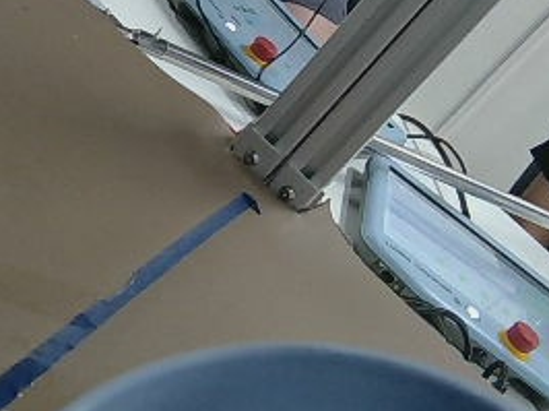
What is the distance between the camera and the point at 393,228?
93.3 centimetres

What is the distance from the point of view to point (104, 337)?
0.415 metres

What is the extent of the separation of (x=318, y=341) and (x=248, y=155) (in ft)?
0.469

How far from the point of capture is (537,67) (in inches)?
96.12

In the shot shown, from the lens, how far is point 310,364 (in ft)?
0.745

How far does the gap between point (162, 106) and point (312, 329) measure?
0.178 metres

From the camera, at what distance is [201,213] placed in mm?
549

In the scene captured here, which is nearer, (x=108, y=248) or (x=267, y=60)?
(x=108, y=248)

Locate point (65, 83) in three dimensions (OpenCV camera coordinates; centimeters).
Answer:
(-12.3, -7.1, 55.0)

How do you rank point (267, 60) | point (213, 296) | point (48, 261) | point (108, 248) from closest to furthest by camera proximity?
1. point (48, 261)
2. point (108, 248)
3. point (213, 296)
4. point (267, 60)

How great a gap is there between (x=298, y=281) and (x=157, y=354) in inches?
6.05

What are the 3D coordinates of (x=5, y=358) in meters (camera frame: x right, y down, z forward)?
(-0.104, 0.059, 0.367)

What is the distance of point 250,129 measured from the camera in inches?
24.30

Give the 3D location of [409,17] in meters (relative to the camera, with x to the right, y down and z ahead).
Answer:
(0.079, -0.111, 0.564)

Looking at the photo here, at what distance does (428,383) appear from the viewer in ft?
0.728

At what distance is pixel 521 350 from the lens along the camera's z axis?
89.5 cm

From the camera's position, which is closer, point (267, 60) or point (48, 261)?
point (48, 261)

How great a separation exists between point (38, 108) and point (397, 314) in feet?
0.868

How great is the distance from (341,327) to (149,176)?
0.142m

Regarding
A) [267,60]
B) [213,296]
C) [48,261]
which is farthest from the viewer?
[267,60]

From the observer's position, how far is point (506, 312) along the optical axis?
963 mm

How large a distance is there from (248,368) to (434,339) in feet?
1.402
